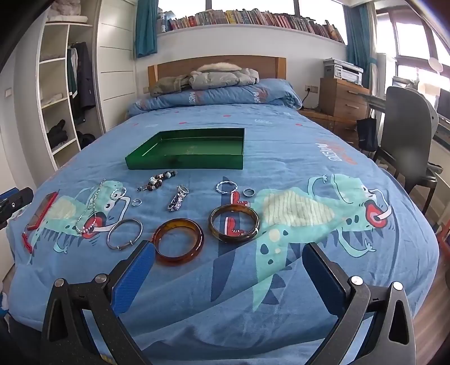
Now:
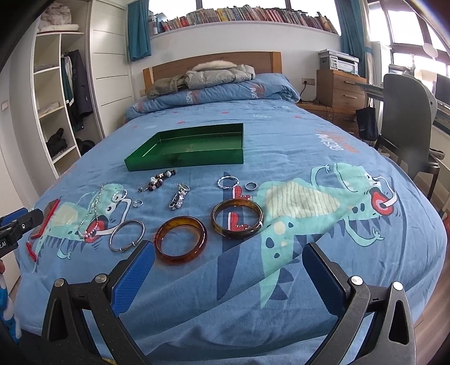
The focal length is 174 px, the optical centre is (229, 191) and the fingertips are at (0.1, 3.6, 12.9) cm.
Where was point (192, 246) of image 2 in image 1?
[188, 248]
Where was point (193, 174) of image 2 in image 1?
[192, 177]
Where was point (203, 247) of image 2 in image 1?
[199, 250]
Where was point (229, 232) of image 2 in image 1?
[225, 237]
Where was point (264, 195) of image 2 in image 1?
[261, 202]
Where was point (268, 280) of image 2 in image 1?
[261, 284]
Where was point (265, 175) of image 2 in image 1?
[263, 182]
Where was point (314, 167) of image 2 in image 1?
[312, 177]
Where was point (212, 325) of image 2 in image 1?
[205, 325]
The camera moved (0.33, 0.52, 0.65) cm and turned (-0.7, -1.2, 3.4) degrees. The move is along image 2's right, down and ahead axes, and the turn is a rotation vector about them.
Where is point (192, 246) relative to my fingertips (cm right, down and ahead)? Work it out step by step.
In image 1: (188, 248)
Lens distortion: small
With the camera's turn undone = (188, 248) rotated by (0.7, 1.2, -3.4) degrees = (195, 248)
Disparity in x = 195 − 192 = 3 px, too small to triangulate
Depth ≈ 21.6 cm
Right of the camera ≈ -4.9 cm
Down from the camera ≈ 7.2 cm
From the fingertips = (right, down, depth) − fingertips = (-4.9, 7.2, 21.6) − (0.1, 3.6, 12.9) = (-5.0, 3.6, 8.7) cm
Between the fingers? no
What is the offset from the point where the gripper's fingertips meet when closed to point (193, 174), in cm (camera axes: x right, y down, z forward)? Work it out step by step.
In image 1: (192, 177)
Lens distortion: small
With the camera's turn undone = (192, 177) rotated by (0.7, 1.2, -3.4) degrees = (195, 177)
Disparity in y = 177 − 174 = 3 px, too small to triangulate
Depth ≈ 34.9 cm
Right of the camera ≈ -7.4 cm
Down from the camera ≈ -3.4 cm
From the fingertips = (right, down, depth) − fingertips = (-7.4, -3.4, 34.9) − (0.1, 3.6, 12.9) = (-7.5, -7.0, 22.0) cm
Between the fingers? no
